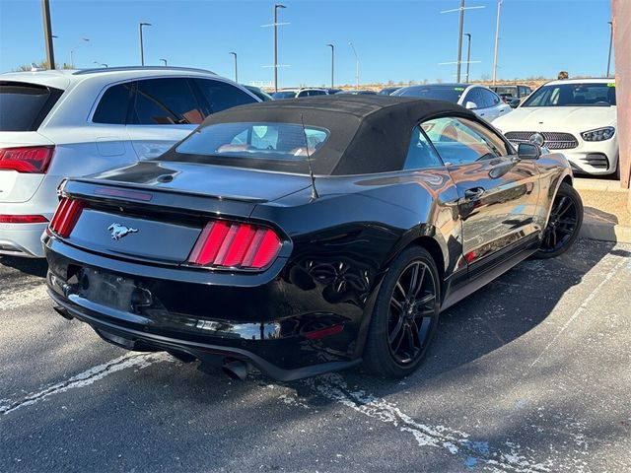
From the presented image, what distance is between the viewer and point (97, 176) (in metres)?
3.03

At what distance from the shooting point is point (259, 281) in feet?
7.83

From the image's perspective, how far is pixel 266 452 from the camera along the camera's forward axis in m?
2.50

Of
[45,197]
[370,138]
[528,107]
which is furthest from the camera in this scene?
[528,107]

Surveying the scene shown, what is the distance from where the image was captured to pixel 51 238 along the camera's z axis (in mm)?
3053

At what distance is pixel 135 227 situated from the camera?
263 cm

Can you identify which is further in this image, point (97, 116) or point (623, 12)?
point (623, 12)

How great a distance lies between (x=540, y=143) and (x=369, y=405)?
3249mm

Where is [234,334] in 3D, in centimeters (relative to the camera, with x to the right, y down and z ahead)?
(-34, 42, 243)

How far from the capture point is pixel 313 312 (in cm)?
254

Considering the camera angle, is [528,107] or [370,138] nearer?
[370,138]

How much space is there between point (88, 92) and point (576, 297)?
423 cm

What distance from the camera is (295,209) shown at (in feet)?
8.14

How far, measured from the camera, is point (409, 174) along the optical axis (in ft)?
10.6

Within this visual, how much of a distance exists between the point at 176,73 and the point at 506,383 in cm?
426

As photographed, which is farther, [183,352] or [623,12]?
[623,12]

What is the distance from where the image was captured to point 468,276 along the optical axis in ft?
12.3

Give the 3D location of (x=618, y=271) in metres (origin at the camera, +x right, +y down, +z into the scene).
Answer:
(2.67, 0.31, 5.05)

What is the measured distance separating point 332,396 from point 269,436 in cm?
48

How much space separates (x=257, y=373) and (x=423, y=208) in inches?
51.3

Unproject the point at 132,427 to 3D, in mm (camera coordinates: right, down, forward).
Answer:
(-858, 896, 2699)

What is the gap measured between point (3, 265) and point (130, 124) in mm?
1755

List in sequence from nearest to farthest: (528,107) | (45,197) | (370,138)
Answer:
(370,138), (45,197), (528,107)
